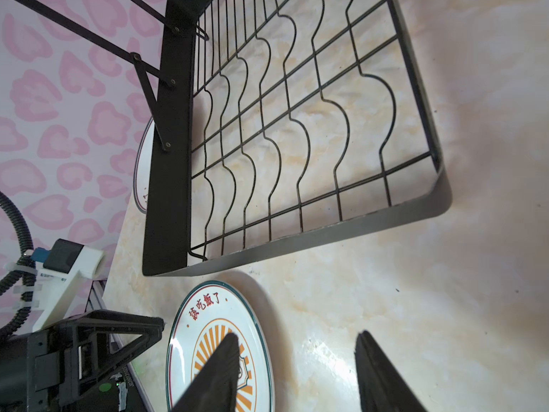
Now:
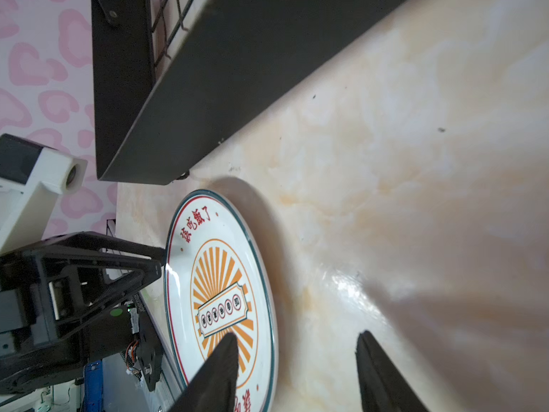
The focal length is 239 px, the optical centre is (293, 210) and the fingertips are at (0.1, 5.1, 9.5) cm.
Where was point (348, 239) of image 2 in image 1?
[343, 345]
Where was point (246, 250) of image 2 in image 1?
[252, 330]
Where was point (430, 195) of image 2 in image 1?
[392, 327]
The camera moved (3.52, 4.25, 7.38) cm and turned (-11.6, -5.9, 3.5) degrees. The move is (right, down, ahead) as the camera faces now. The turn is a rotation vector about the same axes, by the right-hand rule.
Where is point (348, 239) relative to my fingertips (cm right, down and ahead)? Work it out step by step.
In image 1: (343, 345)
Lens distortion: small, but non-square pixels can throw off triangulation
Estimated depth: about 12.3 cm
Right of the camera = (x - centre x) * depth / focal length = (348 - 293) * 12.3 / 239 = 2.8 cm
Down from the camera = (y - centre y) * depth / focal length = (239 - 210) * 12.3 / 239 = 1.5 cm
Offset = (right, down, depth) - fingertips = (2.8, 1.5, 12.3) - (0.1, 5.1, 9.5) = (2.7, -3.6, 2.8) cm
Would closing now pinch that exact spot? no
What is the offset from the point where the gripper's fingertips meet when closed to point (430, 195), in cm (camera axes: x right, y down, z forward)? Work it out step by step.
In image 1: (392, 327)
Lens distortion: small, but non-square pixels can throw off triangulation
Estimated depth: about 9.6 cm
Right of the camera = (x - centre x) * depth / focal length = (430 - 293) * 9.6 / 239 = 5.5 cm
Down from the camera = (y - centre y) * depth / focal length = (195 - 210) * 9.6 / 239 = -0.6 cm
Offset = (right, down, depth) - fingertips = (5.5, -0.6, 9.6) - (0.1, 5.1, 9.5) = (5.4, -5.7, 0.1) cm
Would closing now pinch that exact spot? no
